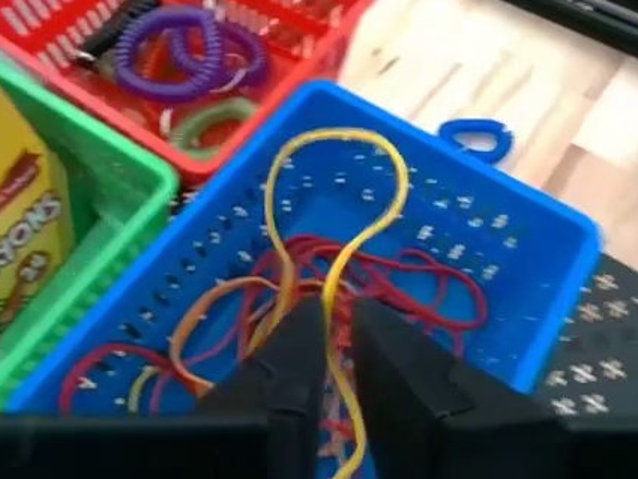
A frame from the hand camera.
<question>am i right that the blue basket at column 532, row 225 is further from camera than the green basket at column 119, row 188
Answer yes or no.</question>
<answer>No</answer>
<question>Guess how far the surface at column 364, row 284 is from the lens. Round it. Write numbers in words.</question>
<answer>Twenty centimetres</answer>
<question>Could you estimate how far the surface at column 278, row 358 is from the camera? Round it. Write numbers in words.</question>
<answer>Seven centimetres</answer>
